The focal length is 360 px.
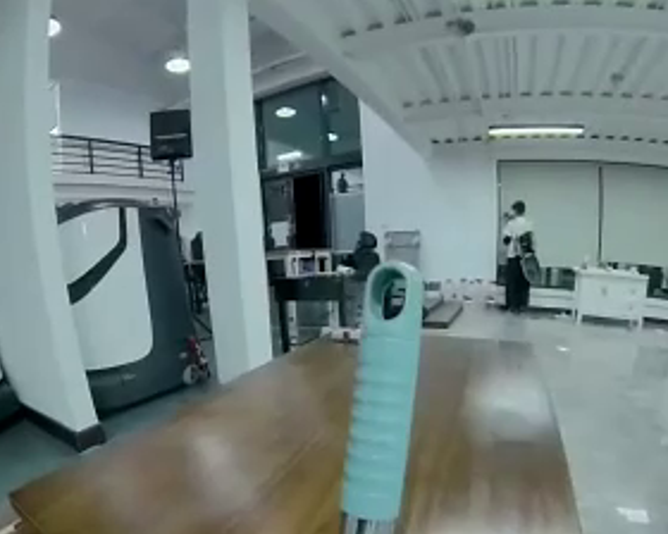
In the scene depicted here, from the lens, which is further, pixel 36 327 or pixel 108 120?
pixel 108 120

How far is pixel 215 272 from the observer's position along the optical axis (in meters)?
1.793

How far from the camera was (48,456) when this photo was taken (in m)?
1.043

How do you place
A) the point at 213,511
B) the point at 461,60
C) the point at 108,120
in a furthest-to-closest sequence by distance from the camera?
the point at 108,120 → the point at 461,60 → the point at 213,511

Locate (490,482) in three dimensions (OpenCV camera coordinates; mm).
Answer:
(176, 220, 327)

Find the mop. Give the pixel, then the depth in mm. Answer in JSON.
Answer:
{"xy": [380, 392], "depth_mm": 120}

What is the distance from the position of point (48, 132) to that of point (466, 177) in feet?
17.784

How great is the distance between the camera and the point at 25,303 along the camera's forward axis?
1.151 m

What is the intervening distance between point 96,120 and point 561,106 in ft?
25.087

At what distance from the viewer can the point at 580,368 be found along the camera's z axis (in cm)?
282.9

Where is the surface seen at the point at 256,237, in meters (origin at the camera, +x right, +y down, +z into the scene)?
(-0.392, -0.160, 1.860)

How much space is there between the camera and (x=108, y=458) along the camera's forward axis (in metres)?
0.378

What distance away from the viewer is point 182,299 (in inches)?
75.18

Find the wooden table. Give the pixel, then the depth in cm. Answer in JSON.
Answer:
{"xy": [242, 499], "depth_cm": 30.8}

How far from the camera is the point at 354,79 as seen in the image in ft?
11.462

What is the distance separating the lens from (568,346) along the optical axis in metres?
3.507

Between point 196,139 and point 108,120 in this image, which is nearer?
point 196,139

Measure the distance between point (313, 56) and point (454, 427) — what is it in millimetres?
3225

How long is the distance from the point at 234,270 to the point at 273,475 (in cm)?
146.0
